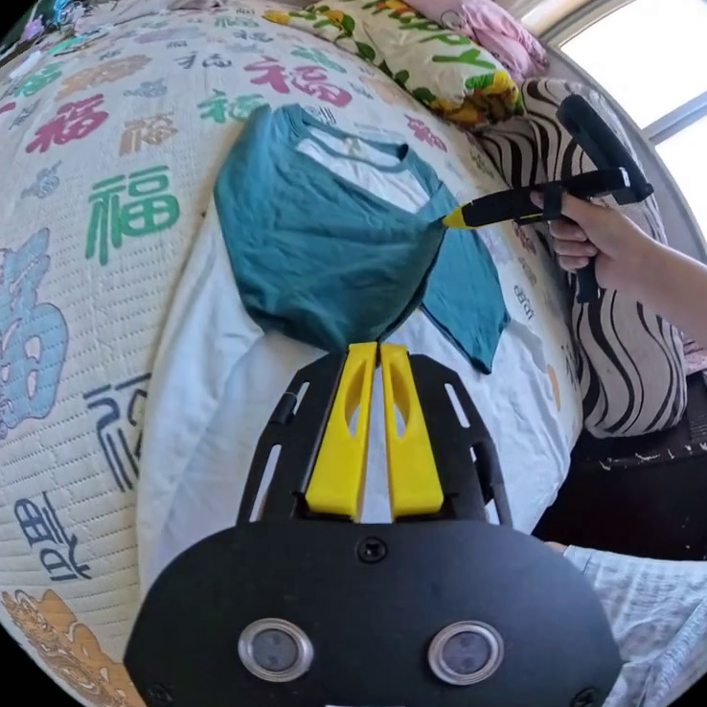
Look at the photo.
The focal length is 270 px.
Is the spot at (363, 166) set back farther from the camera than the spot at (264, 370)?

yep

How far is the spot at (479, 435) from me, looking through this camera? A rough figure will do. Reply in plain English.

Around 0.07m.

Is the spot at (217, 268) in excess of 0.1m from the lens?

yep

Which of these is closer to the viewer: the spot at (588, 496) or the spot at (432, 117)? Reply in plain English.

The spot at (588, 496).

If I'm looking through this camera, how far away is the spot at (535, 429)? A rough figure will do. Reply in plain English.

Close to 0.34m.

